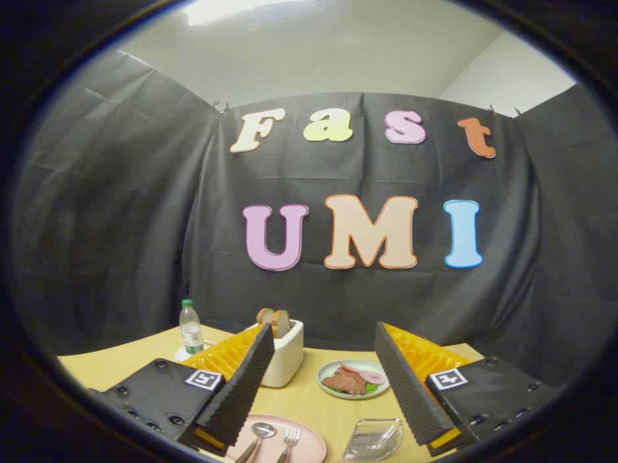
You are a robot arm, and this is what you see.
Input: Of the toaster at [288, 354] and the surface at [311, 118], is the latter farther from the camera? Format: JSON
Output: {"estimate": true}
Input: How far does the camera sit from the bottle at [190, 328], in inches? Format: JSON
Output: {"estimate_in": 19.0}
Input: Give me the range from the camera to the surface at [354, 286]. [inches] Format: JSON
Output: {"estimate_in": 28.6}
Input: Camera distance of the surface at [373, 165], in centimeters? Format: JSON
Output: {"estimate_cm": 76.7}
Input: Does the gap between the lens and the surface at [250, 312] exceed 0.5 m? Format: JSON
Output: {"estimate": true}
